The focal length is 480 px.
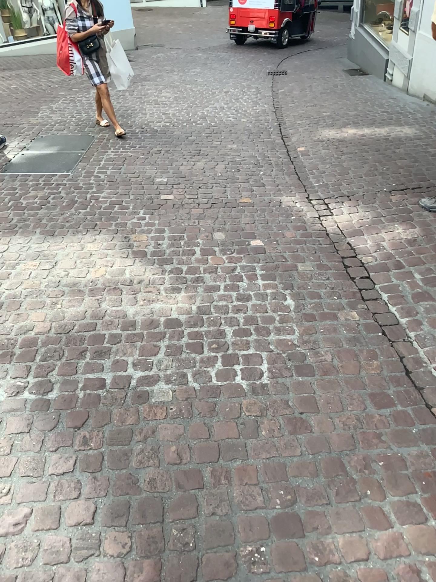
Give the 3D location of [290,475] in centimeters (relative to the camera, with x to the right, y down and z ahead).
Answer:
(25, 65, 166)

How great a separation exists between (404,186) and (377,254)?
46.2 inches

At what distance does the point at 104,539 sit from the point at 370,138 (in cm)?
460

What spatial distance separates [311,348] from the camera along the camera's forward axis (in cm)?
224

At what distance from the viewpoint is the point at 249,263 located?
2912 mm

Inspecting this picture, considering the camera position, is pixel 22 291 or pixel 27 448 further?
pixel 22 291

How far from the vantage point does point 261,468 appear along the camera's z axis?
5.54 ft

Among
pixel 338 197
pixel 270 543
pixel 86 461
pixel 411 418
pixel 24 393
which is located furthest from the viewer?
pixel 338 197

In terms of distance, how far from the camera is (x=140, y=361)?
217 centimetres

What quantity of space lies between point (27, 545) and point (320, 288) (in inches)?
72.1

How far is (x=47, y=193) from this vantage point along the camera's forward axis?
3.91 metres

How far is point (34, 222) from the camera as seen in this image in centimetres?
343

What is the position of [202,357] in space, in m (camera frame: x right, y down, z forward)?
(-0.07, 0.33, 2.20)

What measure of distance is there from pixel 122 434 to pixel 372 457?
92 centimetres

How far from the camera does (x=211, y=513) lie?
154cm

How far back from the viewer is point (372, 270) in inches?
111

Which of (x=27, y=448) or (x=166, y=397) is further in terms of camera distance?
(x=166, y=397)

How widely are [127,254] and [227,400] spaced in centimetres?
137

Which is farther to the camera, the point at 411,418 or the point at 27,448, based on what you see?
the point at 411,418

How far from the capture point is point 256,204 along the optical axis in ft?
12.1

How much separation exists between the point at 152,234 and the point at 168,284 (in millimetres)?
663

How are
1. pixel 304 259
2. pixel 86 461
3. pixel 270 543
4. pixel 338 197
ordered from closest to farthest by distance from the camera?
pixel 270 543
pixel 86 461
pixel 304 259
pixel 338 197

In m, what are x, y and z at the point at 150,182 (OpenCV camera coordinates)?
(-0.57, -0.88, 4.12)
